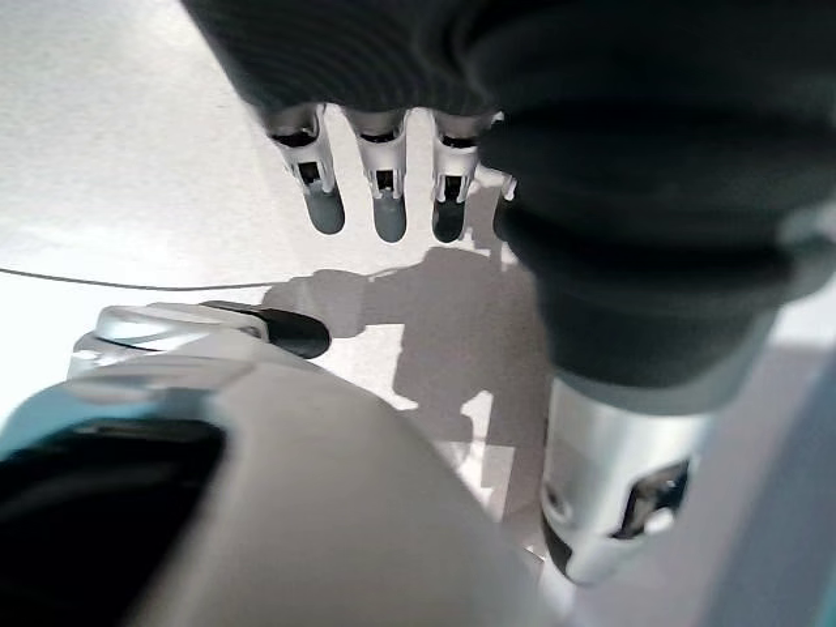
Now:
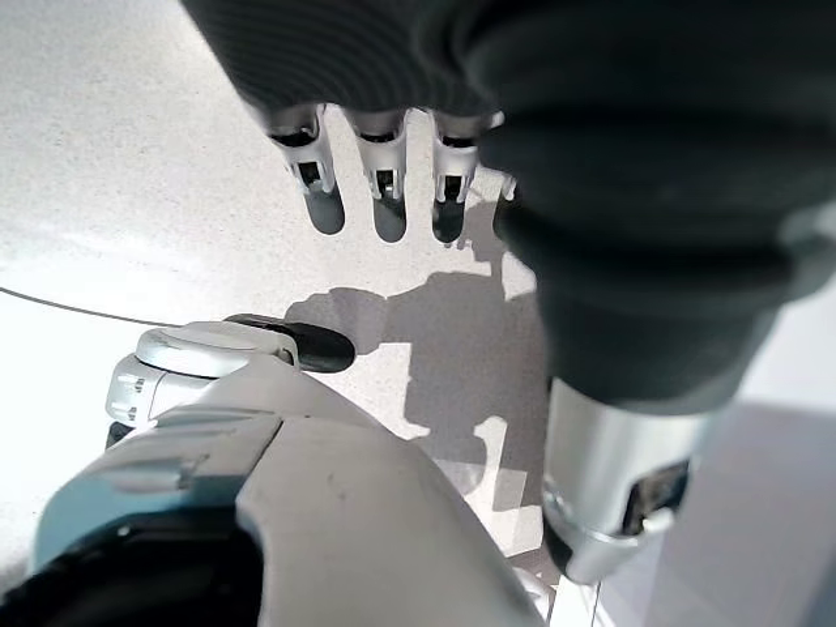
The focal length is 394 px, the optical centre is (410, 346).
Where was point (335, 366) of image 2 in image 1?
[309, 351]
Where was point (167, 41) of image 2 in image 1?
[116, 22]
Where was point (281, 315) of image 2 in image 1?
[253, 302]
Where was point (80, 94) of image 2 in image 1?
[29, 82]
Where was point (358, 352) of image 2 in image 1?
[336, 335]
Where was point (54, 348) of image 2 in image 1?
[19, 344]
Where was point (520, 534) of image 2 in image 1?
[510, 509]
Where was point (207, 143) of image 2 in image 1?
[163, 125]
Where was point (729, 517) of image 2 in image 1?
[707, 475]
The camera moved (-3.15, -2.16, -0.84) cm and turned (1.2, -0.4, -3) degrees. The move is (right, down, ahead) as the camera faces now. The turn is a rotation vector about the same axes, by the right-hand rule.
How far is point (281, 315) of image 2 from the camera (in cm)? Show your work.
Same point in image 1: (253, 302)
Lens distortion: small
Without the rotation = (253, 302) rotated by (-1.2, 0.4, 3) degrees = (259, 302)
Parallax in x = 259 - 281 = -22 px
Pixels from centre = 259 - 410 = -151 px
Depth = (focal length * move right - pixels from centre * move ahead) / parallax = (394 * (-3.15) - (-151) * (-0.84)) / (-22) = (-1241.1 - 126.84) / (-22) = -1367.94 / (-22) = 62.2 cm
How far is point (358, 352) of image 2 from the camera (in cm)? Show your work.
Same point in image 1: (336, 335)
Lens distortion: small
Without the rotation = (336, 335) rotated by (-1.2, 0.4, 3) degrees = (339, 339)
Parallax in x = 339 - 358 = -19 px
Pixels from centre = 339 - 410 = -71 px
Depth = (focal length * move right - pixels from centre * move ahead) / parallax = (394 * (-3.15) - (-71) * (-0.84)) / (-19) = (-1241.1 - 59.64) / (-19) = -1300.74 / (-19) = 68.5 cm
